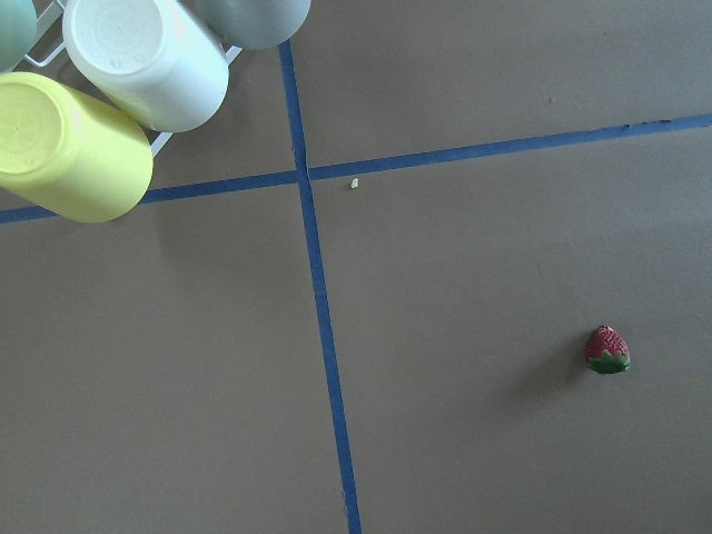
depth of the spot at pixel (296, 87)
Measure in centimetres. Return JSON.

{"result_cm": 40.4}

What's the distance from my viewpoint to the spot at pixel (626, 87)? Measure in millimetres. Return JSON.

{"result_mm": 416}

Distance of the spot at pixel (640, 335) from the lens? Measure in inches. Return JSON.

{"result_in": 16.3}

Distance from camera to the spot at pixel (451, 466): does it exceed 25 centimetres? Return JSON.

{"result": true}

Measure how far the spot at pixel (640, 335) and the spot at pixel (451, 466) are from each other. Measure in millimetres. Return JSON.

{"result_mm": 184}

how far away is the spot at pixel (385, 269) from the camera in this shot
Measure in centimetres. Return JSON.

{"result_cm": 40.5}

